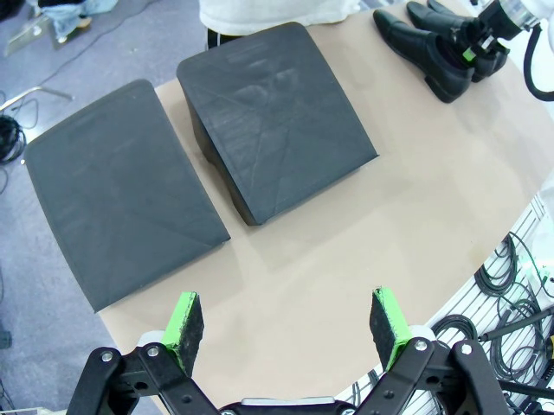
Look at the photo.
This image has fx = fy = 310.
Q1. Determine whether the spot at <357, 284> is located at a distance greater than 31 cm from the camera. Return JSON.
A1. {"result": true}

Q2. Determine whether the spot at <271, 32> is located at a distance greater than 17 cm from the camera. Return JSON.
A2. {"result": true}

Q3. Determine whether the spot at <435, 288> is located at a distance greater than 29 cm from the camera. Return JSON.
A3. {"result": true}

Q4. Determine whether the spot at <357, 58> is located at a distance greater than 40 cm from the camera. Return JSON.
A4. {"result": true}

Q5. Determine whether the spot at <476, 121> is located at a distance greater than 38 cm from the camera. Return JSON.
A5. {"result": true}

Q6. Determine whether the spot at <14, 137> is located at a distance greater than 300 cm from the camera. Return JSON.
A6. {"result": false}

